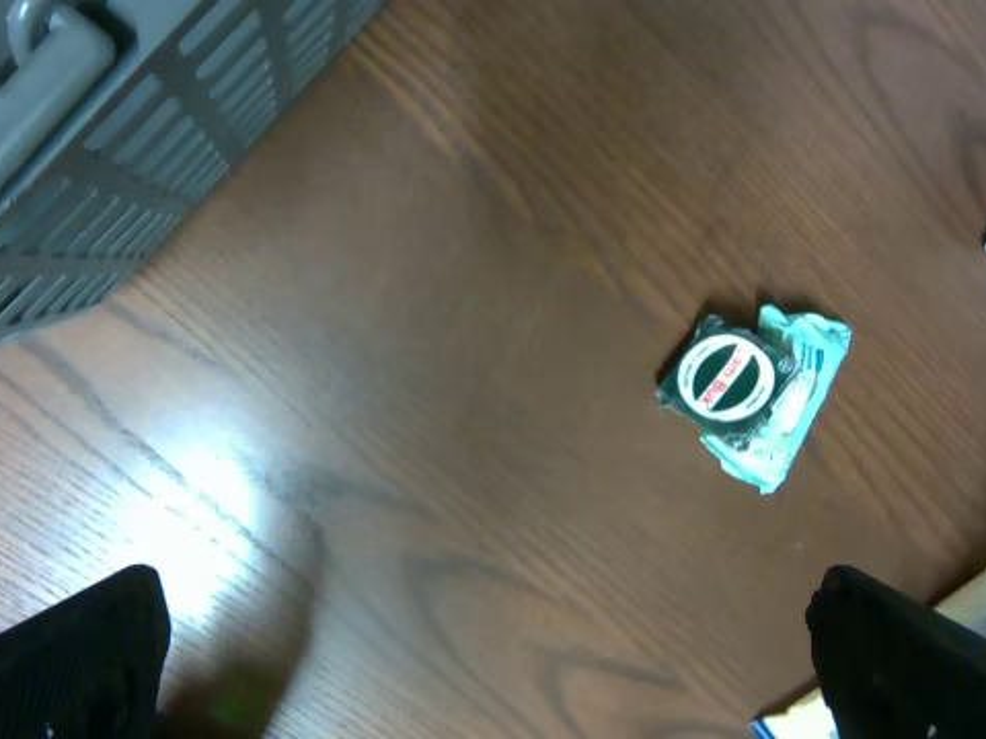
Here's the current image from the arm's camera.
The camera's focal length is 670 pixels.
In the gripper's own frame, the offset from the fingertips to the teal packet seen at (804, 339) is 204 millimetres to the right, 96 millimetres down and 318 millimetres forward.
